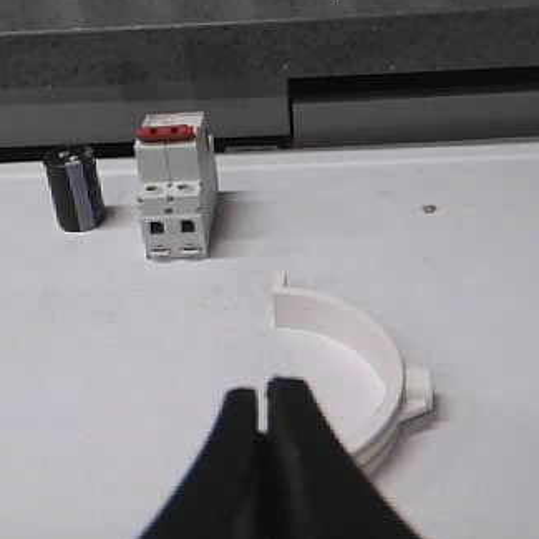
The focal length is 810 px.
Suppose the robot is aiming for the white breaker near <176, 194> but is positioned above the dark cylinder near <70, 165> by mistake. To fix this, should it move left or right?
right
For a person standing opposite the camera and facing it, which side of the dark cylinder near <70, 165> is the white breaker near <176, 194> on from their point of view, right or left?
left
